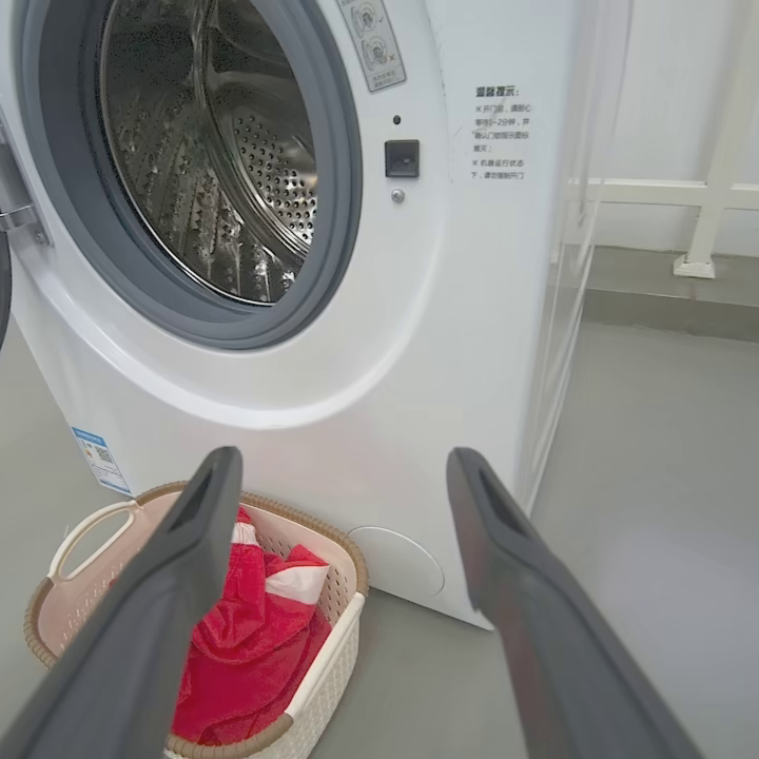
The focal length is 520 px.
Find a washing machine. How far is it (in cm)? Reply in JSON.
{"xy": [265, 186], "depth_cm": 83.8}
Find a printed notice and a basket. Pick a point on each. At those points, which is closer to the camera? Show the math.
Printed notice: at (503, 114), depth ≈ 27.9 cm
Basket: at (67, 594), depth ≈ 53.0 cm
Depths: 27.9 < 53.0
Answer: printed notice
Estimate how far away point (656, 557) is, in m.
0.635
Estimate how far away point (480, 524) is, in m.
0.085
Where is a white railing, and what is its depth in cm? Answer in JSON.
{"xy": [714, 196], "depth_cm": 101.6}
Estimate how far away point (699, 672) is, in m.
0.517
